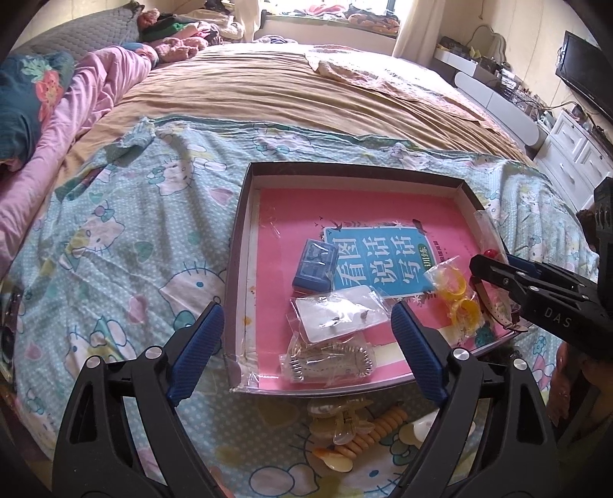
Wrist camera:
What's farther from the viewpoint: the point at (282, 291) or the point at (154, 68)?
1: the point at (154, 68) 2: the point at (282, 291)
1

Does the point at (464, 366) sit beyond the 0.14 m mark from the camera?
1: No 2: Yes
1

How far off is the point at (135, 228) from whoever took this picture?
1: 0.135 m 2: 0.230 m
2

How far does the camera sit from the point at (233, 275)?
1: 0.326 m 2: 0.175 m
2

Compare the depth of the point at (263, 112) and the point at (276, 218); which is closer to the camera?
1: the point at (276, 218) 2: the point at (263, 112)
1

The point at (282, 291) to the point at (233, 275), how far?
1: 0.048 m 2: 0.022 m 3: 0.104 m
1

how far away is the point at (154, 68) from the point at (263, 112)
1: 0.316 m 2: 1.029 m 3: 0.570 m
2

